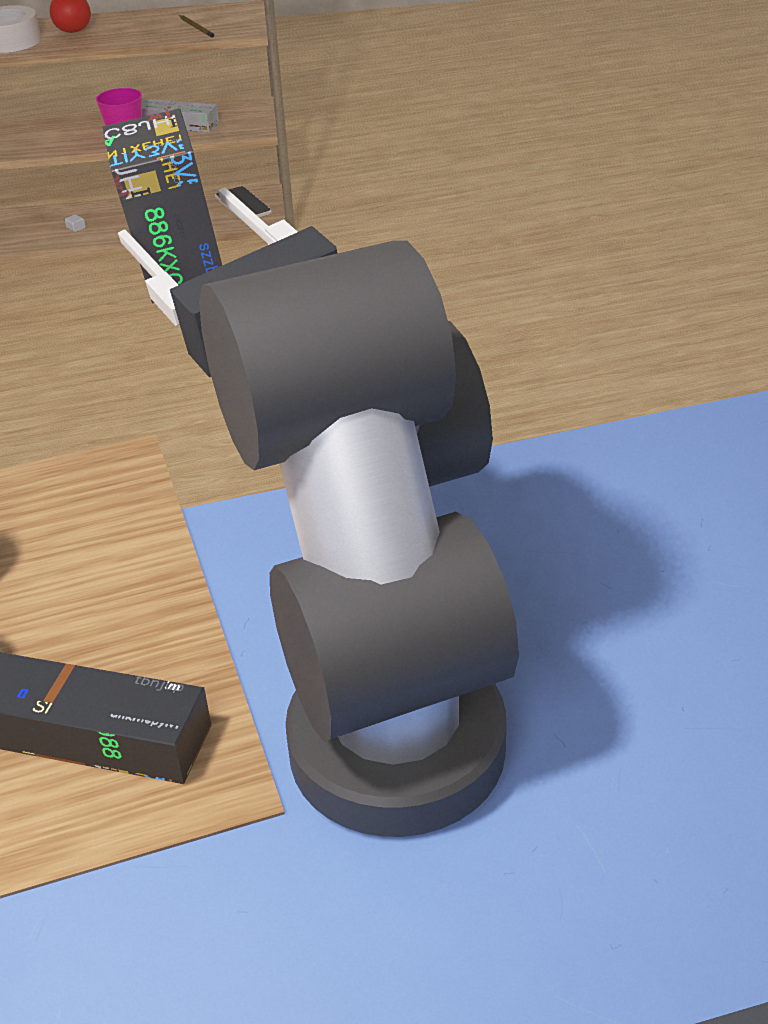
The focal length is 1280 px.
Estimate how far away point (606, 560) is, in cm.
91.3
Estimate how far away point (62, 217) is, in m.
2.697
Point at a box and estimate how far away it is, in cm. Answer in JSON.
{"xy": [163, 194], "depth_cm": 96.3}
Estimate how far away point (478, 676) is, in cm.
69.6
